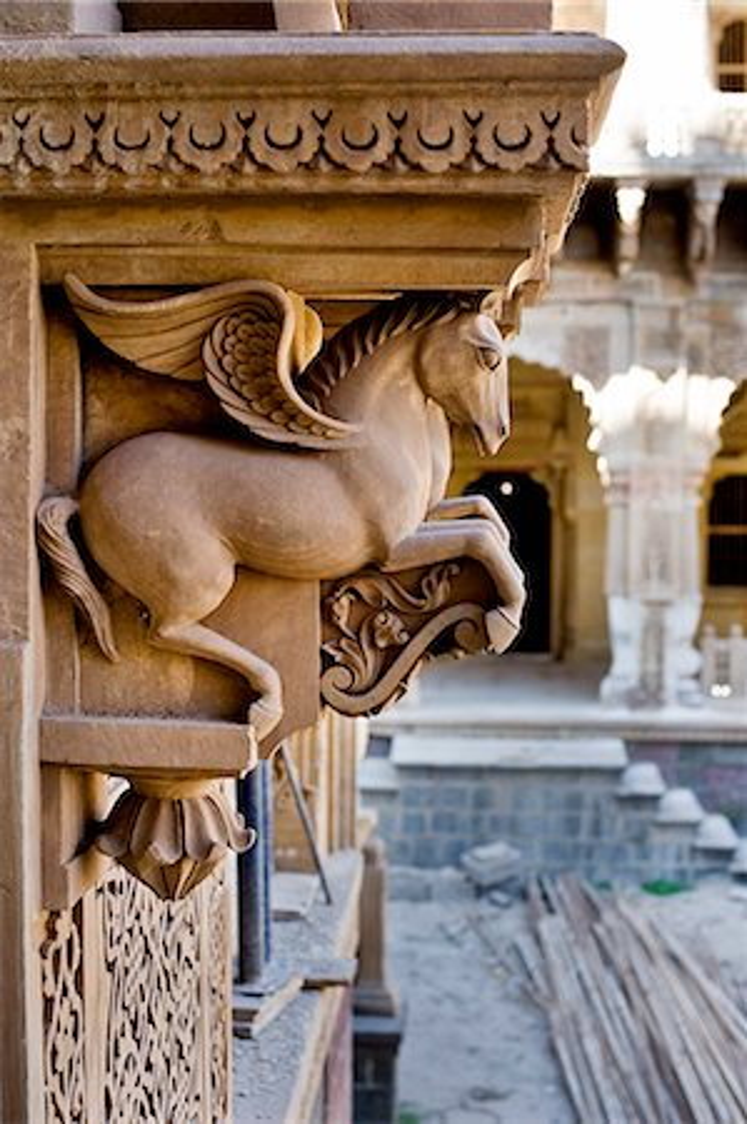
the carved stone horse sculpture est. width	92 cm
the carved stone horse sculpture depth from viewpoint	438 cm
